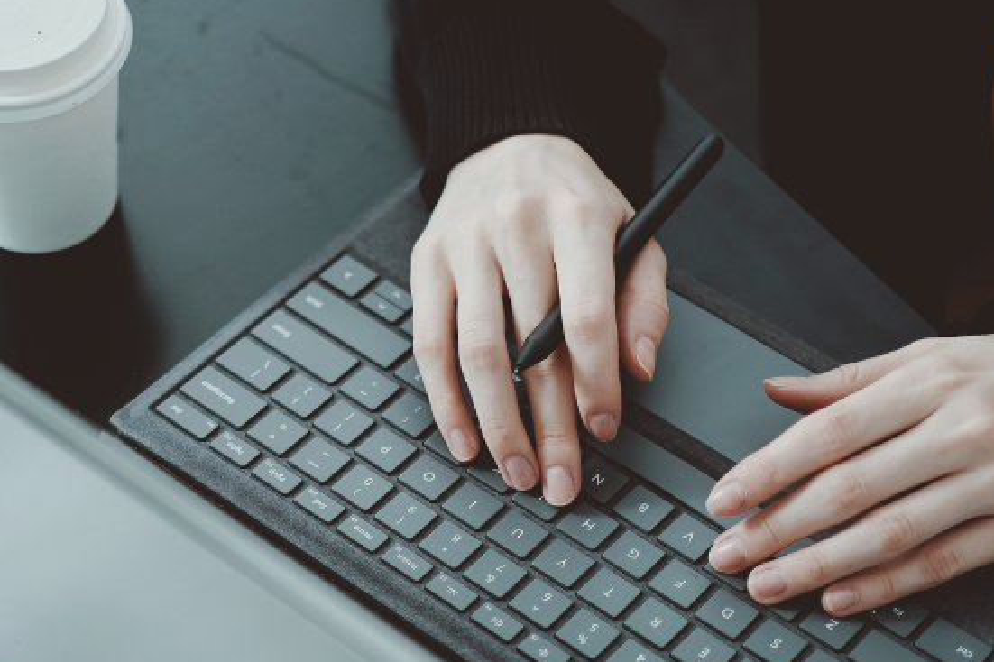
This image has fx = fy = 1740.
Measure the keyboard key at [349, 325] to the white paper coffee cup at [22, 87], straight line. 5.6 inches
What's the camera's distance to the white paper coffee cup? 22.5 inches
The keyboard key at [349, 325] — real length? 1.7 inches
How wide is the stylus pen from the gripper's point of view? 0.4 inches
